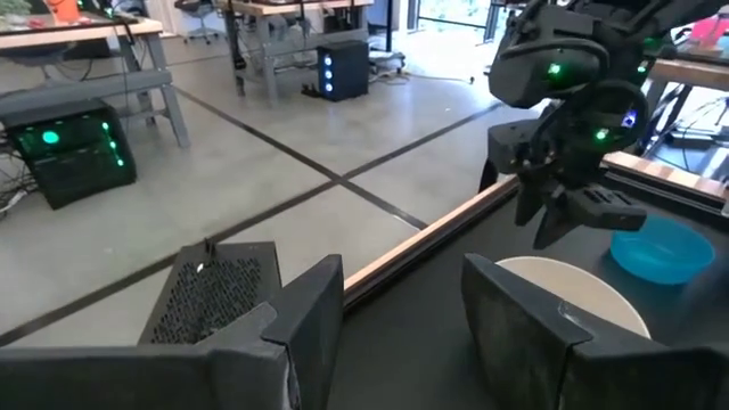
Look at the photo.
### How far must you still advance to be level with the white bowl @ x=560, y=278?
Only counting the approach direction, the white bowl is forward of the fingertip plane by 29.6 cm.

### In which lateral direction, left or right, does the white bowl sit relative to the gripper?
In this image, the white bowl sits on the gripper's right.

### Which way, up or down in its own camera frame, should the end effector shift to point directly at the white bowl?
To face the white bowl head-on, the arm should shift in its camera frame down.

